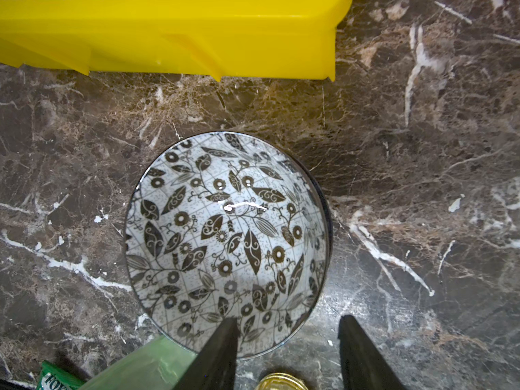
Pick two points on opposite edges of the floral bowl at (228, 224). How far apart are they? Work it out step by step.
Physical span ≈ 11.7 cm
Opposite edges: (126, 229), (329, 258)
Apparent span = √((329 - 126)² + (258 - 229)²) = 205 px
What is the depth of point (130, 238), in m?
0.134
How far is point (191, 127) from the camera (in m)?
0.223
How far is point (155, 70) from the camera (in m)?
0.217
